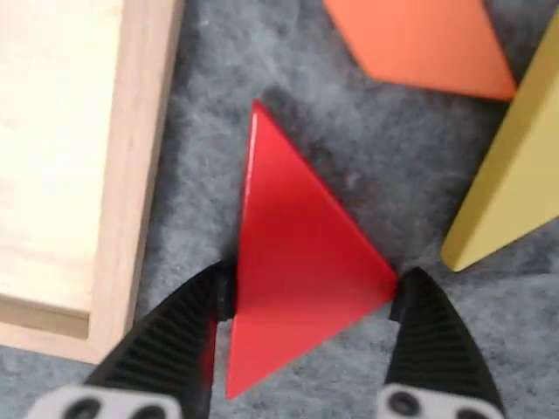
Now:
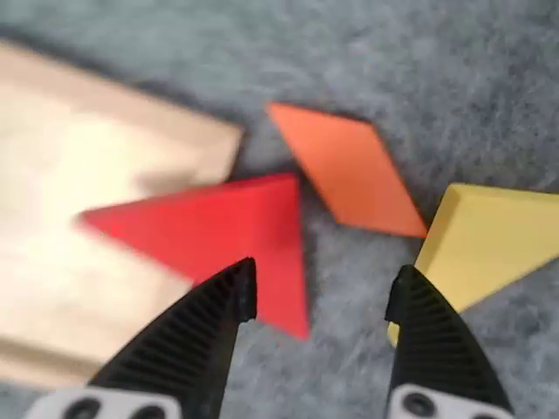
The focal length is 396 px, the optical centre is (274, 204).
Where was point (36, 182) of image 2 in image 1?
out of view
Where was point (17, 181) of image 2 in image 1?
out of view
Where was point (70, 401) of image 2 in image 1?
on the gripper
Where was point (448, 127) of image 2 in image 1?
out of view
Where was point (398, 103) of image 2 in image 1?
out of view
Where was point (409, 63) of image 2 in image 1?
out of view
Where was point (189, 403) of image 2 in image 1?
on the gripper
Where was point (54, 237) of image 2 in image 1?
out of view
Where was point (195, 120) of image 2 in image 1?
out of view
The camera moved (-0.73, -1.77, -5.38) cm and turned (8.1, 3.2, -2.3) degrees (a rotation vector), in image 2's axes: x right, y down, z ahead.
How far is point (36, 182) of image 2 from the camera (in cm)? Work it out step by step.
In image 1: out of view, so can't triangulate
Depth ≈ 15.0 cm
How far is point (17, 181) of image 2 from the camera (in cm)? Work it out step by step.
In image 1: out of view, so can't triangulate
Depth ≈ 15.0 cm
